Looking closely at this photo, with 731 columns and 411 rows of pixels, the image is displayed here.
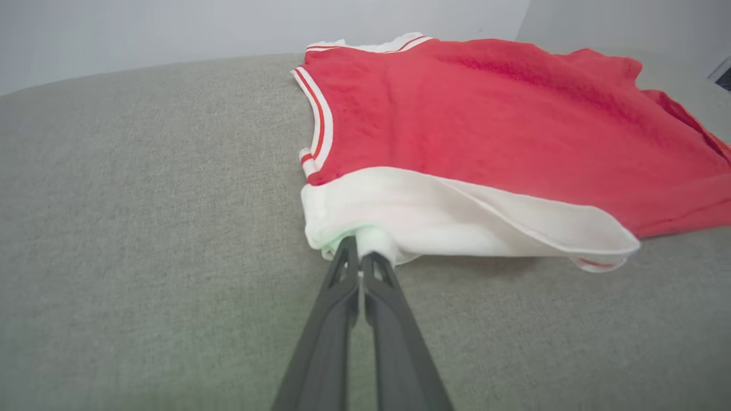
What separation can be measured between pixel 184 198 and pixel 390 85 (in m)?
0.195

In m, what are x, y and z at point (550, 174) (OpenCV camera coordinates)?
(0.139, -0.017, 0.206)

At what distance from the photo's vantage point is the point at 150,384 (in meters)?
0.128

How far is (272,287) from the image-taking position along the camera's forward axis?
0.503 feet

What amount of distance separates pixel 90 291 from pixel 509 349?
0.227 meters

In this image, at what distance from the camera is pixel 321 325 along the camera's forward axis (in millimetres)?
63

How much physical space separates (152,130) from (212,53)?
1.062 ft

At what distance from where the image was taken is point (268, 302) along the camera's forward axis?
14.9 cm

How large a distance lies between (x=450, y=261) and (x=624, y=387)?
0.104m

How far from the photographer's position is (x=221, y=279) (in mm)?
155

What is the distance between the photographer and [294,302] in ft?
0.490

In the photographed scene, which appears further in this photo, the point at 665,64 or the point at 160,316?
the point at 665,64

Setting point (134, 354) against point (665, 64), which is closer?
point (134, 354)

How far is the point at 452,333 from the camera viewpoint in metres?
0.143

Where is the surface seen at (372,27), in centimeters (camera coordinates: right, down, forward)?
(1.5, -32.9, 53.3)

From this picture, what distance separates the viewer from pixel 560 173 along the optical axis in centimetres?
20.7
